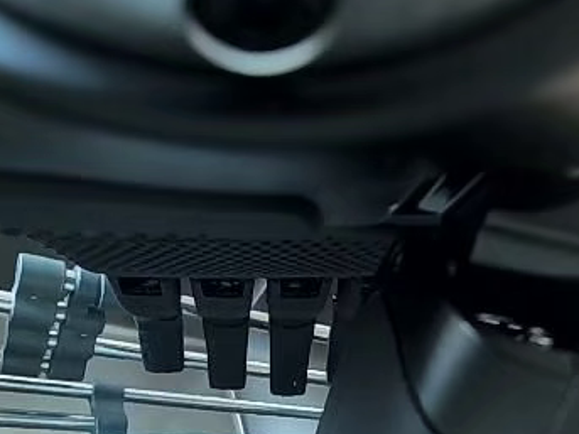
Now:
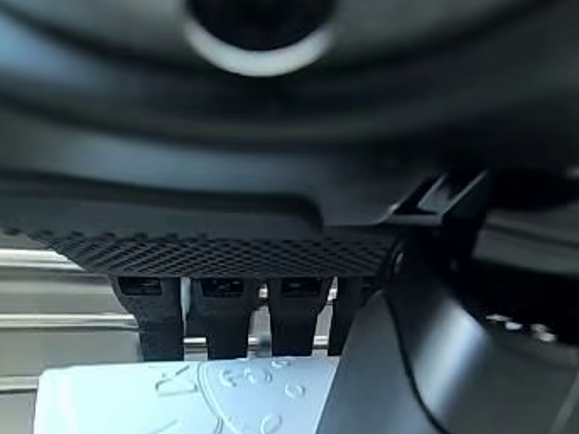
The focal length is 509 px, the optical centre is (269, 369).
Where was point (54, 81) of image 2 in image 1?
on the gripper
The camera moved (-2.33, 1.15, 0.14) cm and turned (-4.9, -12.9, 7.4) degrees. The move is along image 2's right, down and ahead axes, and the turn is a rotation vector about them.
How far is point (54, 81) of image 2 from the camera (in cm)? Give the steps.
Match in image 1: it moves with the camera, so can't triangulate
Depth ~ 4.5 cm
